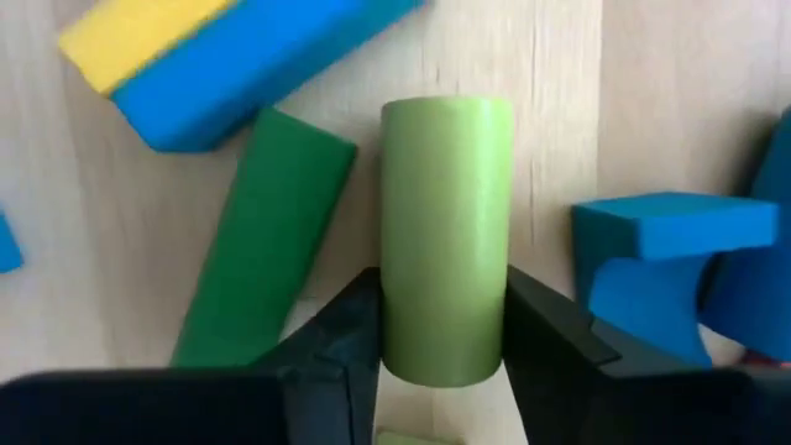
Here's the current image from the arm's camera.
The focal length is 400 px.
Q1. After mirroring the image top-to-bottom, which would appear higher, the yellow bar at [127, 31] or the light green cylinder at [449, 134]?
[A] the yellow bar
[B] the light green cylinder
A1. B

Q2. If a cover slid in from the right edge of the image, would the light green cylinder at [449, 134] be hidden before or after the dark green bar at [294, 165]?
[A] before
[B] after
A2. A

Q3. If a card slides sideways across the lens and the yellow bar at [127, 31] is still visible after the light green cylinder at [449, 134] is hidden, which side did the card come from, left or right?
[A] right
[B] left
A3. A

Q4. If crop_x is updated from the dark green bar at [294, 165]'s center x to the yellow bar at [127, 31]'s center x, does the crop move toward the right or left?
[A] left
[B] right
A4. A

